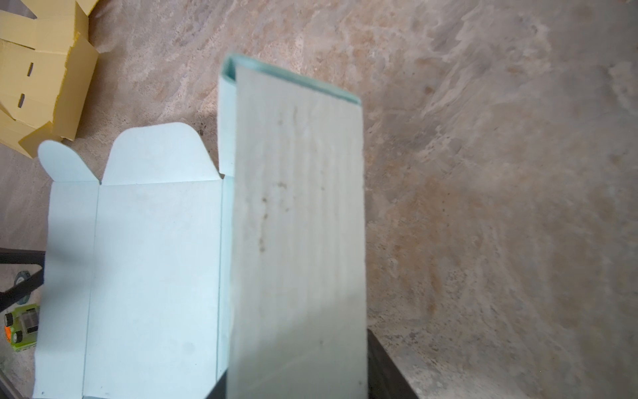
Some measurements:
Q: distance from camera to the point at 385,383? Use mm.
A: Roughly 64 mm.
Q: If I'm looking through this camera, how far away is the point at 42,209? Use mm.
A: Roughly 293 mm.
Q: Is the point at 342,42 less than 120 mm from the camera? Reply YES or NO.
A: NO.
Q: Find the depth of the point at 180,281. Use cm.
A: Roughly 14.8 cm.
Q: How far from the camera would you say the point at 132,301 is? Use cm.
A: Roughly 15.4 cm.
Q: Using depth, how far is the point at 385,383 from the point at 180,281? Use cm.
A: Roughly 13.5 cm.
